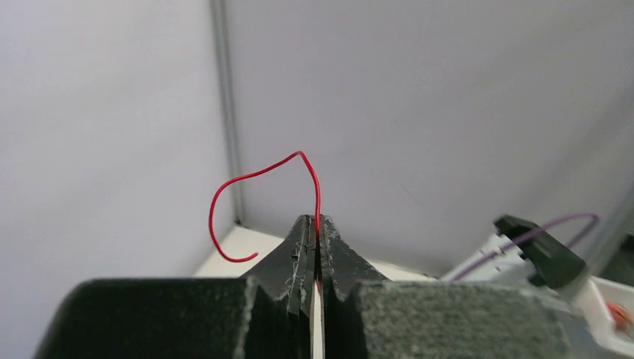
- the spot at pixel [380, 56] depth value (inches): 29.1
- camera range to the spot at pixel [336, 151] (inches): 35.2
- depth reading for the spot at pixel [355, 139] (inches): 33.9
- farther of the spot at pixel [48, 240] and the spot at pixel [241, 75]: spot at pixel [241, 75]
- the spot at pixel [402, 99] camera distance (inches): 30.5
